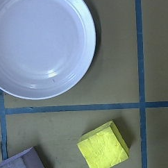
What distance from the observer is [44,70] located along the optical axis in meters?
0.557

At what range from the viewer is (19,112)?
571 millimetres

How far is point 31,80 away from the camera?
1.832 ft

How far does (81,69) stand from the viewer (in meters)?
0.533

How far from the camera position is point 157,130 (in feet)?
1.768

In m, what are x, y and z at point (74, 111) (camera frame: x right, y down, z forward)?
(-0.016, 0.047, 0.557)

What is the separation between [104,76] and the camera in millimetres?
546

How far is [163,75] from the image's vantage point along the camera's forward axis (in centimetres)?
53.2

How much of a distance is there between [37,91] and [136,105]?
0.167 m

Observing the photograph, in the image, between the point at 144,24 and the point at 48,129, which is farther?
the point at 48,129

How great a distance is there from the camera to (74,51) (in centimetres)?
54.7

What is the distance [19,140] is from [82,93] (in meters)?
0.137

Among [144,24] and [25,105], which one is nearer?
[144,24]

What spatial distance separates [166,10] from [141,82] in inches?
5.05

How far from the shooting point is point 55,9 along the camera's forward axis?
54.8 cm

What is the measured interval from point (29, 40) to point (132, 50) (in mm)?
174

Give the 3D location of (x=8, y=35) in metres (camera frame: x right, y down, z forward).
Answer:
(-0.125, -0.082, 0.561)

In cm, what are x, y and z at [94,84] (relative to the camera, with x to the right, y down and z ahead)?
(1.8, 0.1, 55.0)

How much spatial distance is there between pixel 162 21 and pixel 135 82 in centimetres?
11.3

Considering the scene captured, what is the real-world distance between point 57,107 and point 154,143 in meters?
0.178
